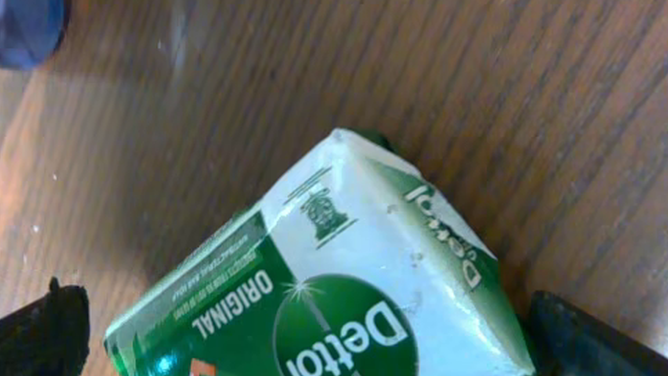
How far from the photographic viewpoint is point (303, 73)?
10.9 centimetres

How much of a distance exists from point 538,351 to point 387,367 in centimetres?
3.5

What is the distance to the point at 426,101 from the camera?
10.1cm

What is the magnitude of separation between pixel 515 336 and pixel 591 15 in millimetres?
63

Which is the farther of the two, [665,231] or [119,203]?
[119,203]

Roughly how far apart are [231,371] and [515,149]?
0.075 metres

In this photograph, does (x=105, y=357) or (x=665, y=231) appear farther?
(x=105, y=357)

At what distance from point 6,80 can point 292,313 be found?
5.19 inches

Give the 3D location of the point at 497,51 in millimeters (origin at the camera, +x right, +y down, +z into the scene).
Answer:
(34, -29, 95)

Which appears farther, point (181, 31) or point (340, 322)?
point (181, 31)

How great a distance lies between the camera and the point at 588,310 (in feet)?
0.317

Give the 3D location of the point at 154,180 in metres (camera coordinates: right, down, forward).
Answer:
(-0.053, -0.002, 0.128)

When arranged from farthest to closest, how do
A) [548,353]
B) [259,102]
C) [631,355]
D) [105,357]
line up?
[105,357] → [259,102] → [548,353] → [631,355]

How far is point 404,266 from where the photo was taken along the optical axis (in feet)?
0.258

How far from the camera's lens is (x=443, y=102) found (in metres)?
0.099

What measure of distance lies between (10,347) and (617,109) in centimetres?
11.7

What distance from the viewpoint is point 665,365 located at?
0.070 m

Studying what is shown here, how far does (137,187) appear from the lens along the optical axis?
5.12 inches

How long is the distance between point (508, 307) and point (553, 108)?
0.134ft

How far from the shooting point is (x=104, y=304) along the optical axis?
0.462 ft

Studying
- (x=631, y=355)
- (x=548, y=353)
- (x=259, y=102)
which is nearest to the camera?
(x=631, y=355)

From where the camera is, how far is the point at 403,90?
10.2cm

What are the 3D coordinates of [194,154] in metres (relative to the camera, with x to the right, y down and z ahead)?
(-0.039, -0.009, 0.122)
